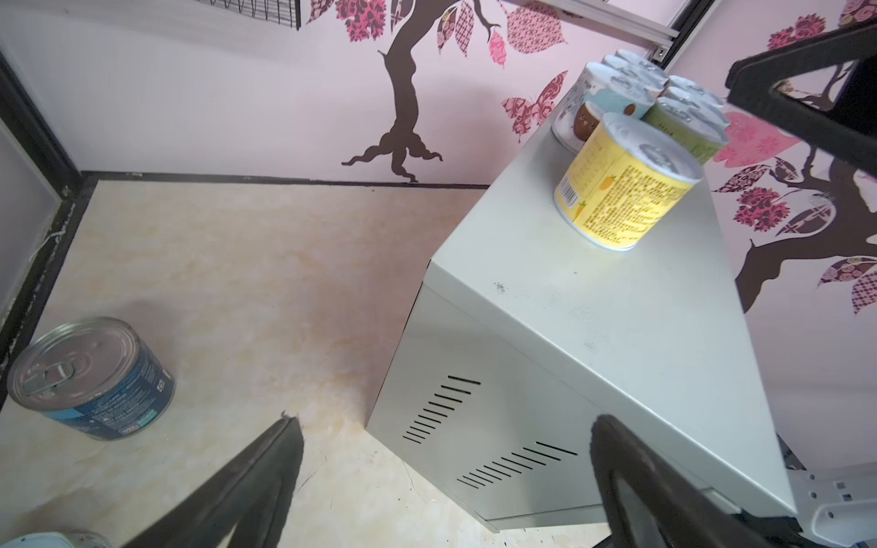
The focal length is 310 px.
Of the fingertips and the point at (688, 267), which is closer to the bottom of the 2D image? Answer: The fingertips
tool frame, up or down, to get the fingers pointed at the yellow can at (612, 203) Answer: Up
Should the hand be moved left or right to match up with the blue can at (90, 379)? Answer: Left
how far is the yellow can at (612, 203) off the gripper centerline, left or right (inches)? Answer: 4.6 inches right
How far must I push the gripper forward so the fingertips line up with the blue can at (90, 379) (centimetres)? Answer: Around 15.1 centimetres
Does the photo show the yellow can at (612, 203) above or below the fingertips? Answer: Above
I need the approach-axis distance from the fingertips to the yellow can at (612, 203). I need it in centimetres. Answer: Around 13.8 centimetres
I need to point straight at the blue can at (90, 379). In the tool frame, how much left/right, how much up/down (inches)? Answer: 12.8 inches left; 5.2 inches down
